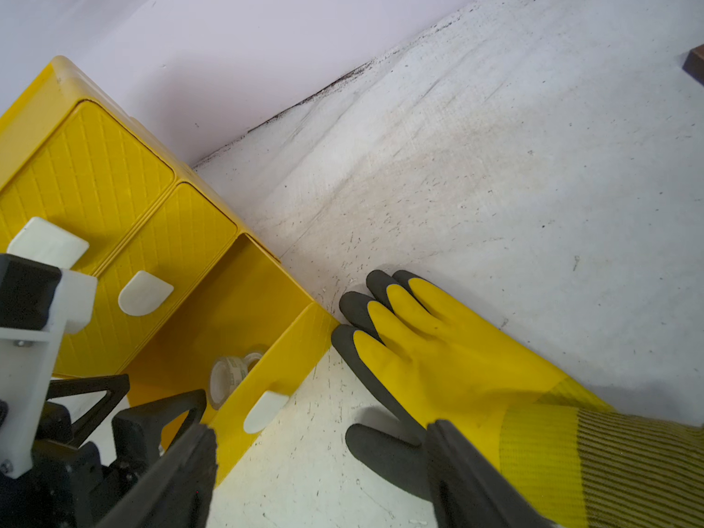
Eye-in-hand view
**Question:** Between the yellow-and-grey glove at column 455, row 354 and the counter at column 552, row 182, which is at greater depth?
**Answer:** counter

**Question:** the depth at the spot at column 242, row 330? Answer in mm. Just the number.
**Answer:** 330

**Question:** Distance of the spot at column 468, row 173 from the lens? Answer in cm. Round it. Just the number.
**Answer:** 32

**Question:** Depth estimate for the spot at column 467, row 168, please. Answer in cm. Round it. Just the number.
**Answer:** 32

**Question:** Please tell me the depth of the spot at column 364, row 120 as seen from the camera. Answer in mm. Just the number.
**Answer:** 407

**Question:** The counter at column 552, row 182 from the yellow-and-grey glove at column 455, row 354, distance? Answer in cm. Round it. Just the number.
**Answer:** 16

